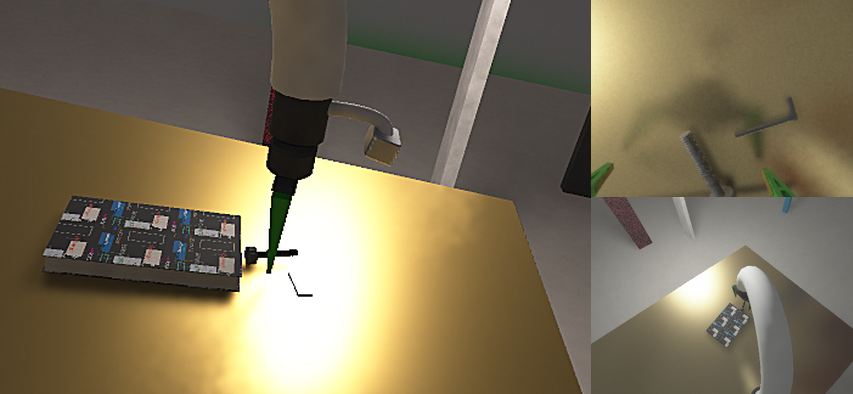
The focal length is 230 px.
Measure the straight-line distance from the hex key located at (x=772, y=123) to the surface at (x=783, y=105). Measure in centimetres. 1.4
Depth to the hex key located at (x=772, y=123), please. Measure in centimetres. 14.8
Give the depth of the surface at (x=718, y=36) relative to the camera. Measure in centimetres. 13.7
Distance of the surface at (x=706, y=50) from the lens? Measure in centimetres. 13.8
